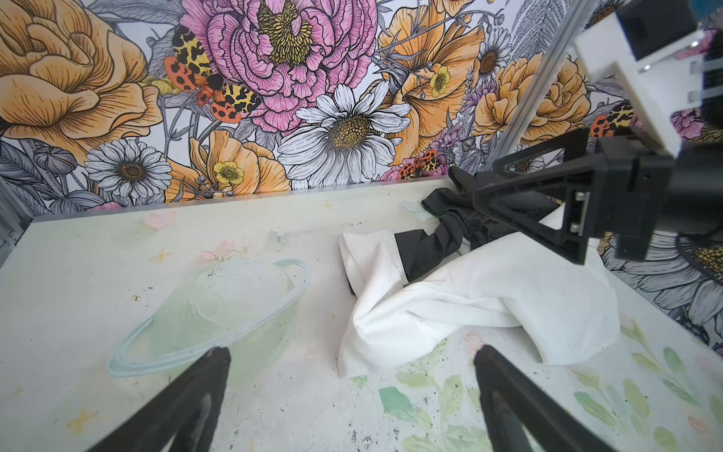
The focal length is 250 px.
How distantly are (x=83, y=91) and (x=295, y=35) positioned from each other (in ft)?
1.141

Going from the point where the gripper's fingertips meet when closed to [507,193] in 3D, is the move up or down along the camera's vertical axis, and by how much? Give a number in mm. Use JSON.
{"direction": "up", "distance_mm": 68}

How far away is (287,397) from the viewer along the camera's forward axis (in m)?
0.313

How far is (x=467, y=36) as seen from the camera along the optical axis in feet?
1.919

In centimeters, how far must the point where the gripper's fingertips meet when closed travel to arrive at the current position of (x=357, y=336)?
20.4

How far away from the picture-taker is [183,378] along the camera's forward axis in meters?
0.074

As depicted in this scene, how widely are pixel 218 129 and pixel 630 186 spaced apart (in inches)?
22.66

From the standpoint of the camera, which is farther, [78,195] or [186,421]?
[78,195]

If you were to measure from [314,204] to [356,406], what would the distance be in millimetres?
386

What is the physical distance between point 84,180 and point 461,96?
33.40 inches

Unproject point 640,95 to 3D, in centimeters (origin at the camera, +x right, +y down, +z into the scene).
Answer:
(17.3, -6.9, 15.2)

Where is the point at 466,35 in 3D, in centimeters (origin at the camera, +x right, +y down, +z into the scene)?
(26.2, -39.1, 58.1)

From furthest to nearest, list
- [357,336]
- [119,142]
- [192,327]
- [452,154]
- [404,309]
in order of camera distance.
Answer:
[452,154] > [119,142] > [192,327] > [404,309] > [357,336]

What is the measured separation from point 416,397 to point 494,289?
17.3cm

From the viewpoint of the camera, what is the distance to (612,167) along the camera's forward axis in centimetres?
14.4

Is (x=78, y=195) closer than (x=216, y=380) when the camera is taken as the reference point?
No

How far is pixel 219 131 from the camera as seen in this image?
0.506m

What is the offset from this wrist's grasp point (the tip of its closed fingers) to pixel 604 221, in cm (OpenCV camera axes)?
(15.5, -4.9, 6.1)

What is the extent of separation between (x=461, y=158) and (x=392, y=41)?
433 mm

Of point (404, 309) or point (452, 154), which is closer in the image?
point (404, 309)

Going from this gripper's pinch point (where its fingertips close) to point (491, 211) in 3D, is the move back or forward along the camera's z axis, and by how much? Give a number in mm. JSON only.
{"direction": "forward", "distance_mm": 111}

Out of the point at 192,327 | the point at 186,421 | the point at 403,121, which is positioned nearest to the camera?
the point at 186,421

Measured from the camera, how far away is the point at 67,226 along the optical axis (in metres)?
0.445

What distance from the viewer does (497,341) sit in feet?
1.350

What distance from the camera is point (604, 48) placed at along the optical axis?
0.156 meters

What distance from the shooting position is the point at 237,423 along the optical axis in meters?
0.289

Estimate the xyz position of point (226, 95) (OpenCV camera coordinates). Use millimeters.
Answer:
(-236, -214, 475)
